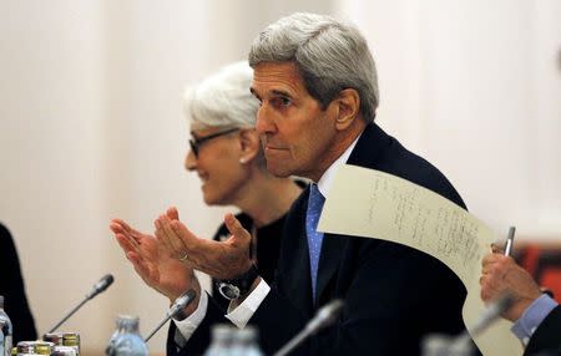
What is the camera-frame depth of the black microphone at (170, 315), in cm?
561.9
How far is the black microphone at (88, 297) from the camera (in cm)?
653.5
